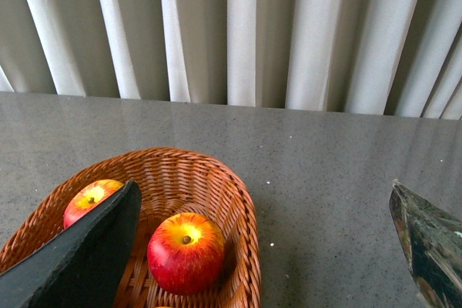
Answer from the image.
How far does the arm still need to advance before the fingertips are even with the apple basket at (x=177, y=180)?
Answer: Around 0.245 m to go.
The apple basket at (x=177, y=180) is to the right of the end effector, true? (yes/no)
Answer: No
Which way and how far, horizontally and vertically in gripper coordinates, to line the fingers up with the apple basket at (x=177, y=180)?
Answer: The gripper should go 0.085 m left and 0.200 m down.
